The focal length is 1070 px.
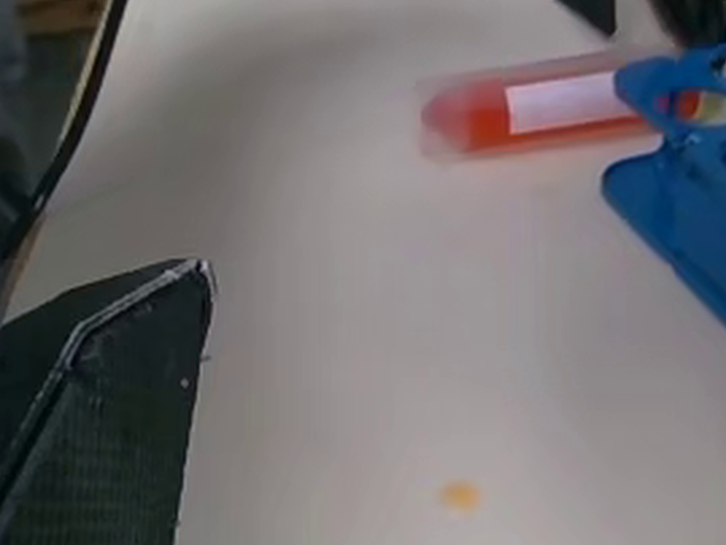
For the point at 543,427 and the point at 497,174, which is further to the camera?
the point at 497,174

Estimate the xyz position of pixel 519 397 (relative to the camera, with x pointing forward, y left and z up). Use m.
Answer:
(0.285, -0.042, -0.033)

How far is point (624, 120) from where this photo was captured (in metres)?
0.378

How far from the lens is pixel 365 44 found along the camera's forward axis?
0.456 meters

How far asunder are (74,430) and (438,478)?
20.0cm

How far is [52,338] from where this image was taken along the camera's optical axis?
3.07 inches

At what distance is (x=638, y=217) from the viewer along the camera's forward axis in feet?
1.116

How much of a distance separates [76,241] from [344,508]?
0.142 meters

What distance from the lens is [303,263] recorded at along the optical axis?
0.336 meters

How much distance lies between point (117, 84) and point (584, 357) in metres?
0.232

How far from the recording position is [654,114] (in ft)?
1.034

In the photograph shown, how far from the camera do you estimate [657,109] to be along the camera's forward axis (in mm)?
317

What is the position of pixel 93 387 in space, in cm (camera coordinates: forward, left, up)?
(7.6, 1.8, -0.8)

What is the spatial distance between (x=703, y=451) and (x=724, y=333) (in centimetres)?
4.7

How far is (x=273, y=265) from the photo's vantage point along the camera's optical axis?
0.336 m

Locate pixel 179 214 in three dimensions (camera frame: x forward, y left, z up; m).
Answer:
(0.362, 0.059, 0.020)

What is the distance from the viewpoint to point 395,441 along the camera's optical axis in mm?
275

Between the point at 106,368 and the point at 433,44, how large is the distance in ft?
1.287

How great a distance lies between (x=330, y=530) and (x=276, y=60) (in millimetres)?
245
